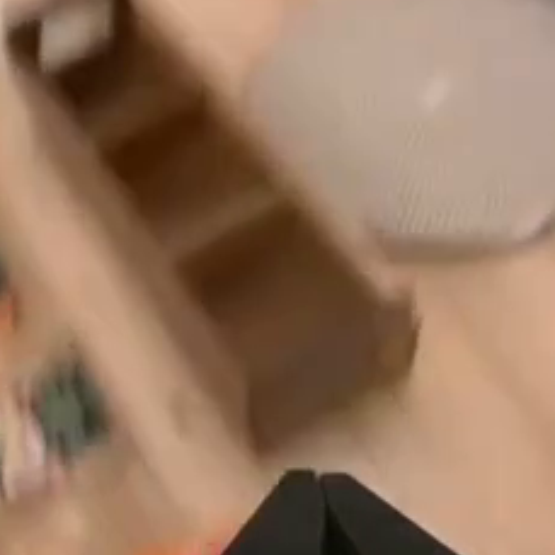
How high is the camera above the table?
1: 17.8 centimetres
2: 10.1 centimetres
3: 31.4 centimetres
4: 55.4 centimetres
3
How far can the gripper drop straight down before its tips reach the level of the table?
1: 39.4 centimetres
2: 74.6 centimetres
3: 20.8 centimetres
3
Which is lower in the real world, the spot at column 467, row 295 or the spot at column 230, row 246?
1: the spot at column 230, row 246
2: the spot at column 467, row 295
2
